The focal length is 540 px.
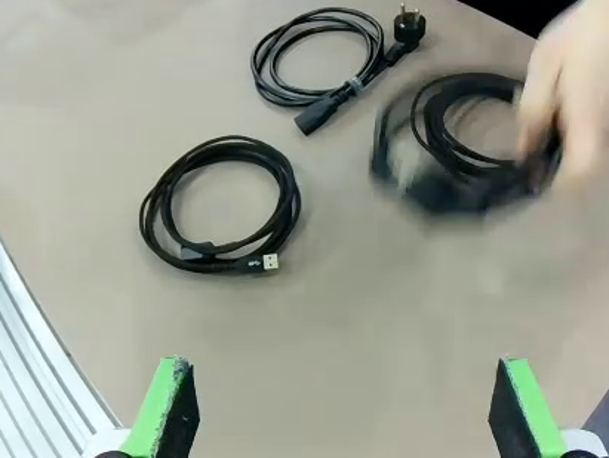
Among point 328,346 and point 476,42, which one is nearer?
point 328,346

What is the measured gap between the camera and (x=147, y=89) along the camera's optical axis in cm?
62.9

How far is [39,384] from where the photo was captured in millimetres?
617

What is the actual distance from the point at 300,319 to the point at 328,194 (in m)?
0.12

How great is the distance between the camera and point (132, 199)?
21.46 inches

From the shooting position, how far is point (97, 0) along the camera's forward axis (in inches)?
30.34

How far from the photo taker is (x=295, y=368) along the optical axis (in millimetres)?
427

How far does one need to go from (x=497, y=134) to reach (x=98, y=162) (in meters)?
0.44

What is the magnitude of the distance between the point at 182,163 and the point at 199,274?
0.401 ft

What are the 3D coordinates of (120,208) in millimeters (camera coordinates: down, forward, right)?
(-22, 542, -194)

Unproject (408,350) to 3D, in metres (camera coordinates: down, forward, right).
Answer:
(0.098, 0.418, 0.083)

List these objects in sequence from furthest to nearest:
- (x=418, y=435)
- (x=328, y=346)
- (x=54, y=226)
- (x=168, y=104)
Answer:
1. (x=168, y=104)
2. (x=54, y=226)
3. (x=328, y=346)
4. (x=418, y=435)

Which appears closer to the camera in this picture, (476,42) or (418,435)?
(418,435)

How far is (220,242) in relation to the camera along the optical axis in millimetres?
500

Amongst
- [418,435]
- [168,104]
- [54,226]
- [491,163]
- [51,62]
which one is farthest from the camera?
[51,62]

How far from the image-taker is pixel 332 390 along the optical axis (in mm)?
412

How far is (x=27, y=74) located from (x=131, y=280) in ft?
1.40

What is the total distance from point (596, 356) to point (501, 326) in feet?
0.28

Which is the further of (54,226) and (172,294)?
(54,226)

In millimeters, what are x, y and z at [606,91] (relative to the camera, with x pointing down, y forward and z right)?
(-93, 309, 200)

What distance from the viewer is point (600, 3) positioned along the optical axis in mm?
314

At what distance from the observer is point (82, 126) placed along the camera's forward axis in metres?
0.62

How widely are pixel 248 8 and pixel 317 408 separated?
52.3 cm
